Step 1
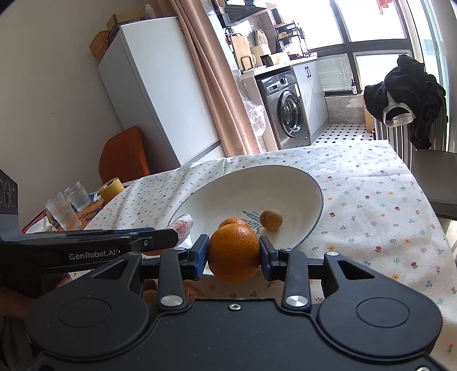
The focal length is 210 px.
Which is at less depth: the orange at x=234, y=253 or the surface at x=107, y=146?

the orange at x=234, y=253

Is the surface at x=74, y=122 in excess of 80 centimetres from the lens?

yep

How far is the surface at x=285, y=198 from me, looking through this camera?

29.2 centimetres

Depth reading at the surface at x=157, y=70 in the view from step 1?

93.7 centimetres

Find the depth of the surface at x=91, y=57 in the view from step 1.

104.1 centimetres

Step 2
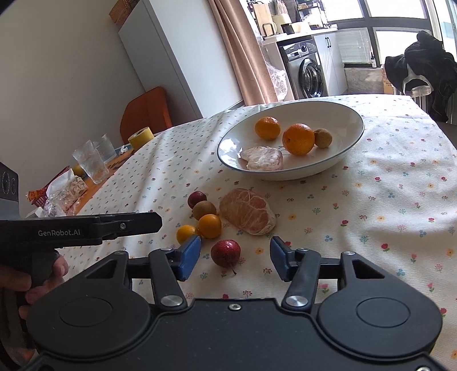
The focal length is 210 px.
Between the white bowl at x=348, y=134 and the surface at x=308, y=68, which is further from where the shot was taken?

the surface at x=308, y=68

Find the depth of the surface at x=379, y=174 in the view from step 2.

20.0 centimetres

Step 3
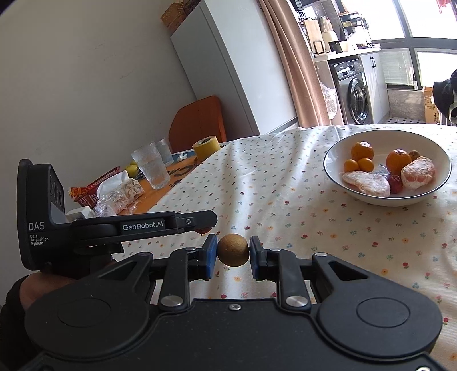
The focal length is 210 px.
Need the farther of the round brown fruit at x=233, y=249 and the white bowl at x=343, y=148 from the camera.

the white bowl

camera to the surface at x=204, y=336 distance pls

4.3 centimetres

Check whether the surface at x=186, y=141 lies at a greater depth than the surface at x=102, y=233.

yep

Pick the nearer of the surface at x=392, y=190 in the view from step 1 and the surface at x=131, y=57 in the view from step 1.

the surface at x=392, y=190 in the view from step 1

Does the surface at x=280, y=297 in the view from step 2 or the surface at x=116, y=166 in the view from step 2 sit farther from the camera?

the surface at x=116, y=166 in the view from step 2

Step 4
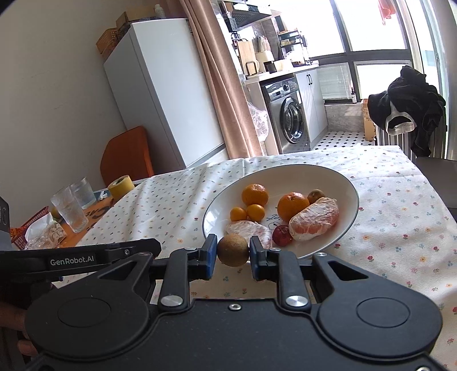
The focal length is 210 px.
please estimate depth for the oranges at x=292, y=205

26.1 centimetres

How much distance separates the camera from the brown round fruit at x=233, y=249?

12.0 centimetres

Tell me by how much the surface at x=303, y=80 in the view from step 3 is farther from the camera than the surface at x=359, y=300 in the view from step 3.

106.6 centimetres

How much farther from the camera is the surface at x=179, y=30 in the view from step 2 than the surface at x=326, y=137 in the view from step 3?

39.6 centimetres

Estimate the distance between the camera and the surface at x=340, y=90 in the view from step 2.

210.4 centimetres

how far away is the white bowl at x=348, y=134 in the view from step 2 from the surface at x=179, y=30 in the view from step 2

107.2 centimetres

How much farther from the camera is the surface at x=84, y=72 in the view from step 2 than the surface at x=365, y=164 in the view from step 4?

64.0 centimetres

